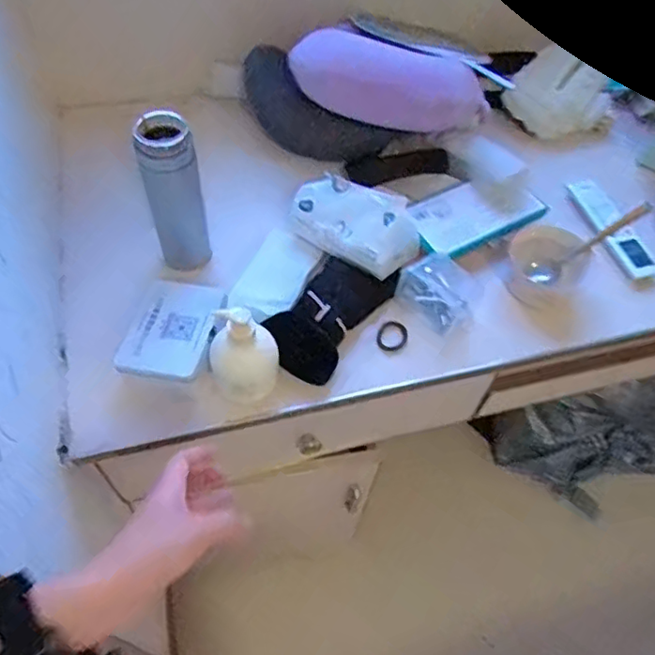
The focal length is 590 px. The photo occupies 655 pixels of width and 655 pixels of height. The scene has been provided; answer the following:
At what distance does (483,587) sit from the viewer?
1433 millimetres

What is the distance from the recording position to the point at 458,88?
88.5cm

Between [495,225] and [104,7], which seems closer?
[495,225]

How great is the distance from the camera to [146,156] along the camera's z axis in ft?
2.135

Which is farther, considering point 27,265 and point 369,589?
point 369,589

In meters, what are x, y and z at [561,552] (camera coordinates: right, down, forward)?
(0.561, 0.538, 1.402)

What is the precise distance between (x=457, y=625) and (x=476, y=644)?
57mm

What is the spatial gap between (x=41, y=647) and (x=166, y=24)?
1000mm

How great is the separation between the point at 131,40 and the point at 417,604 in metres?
1.386

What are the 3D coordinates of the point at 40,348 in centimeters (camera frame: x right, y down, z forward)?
(-31.4, 2.3, 64.1)

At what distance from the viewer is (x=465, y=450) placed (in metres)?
1.518

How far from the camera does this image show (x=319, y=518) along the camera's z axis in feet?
4.943

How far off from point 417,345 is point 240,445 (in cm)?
32.1

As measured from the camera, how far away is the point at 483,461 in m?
1.512

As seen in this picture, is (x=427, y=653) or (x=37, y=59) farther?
(x=427, y=653)

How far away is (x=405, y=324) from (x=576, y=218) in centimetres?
35.7

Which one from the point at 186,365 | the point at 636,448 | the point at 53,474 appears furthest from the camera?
the point at 636,448

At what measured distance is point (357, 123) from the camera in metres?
0.907

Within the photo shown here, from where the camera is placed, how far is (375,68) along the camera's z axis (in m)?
0.876

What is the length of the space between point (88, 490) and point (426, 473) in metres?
1.033

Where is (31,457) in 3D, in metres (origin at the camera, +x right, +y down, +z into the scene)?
(-0.273, 0.120, 0.540)

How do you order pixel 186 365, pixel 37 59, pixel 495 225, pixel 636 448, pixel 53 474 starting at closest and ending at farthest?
pixel 53 474 < pixel 186 365 < pixel 495 225 < pixel 37 59 < pixel 636 448

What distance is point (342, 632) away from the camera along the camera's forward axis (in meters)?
1.465
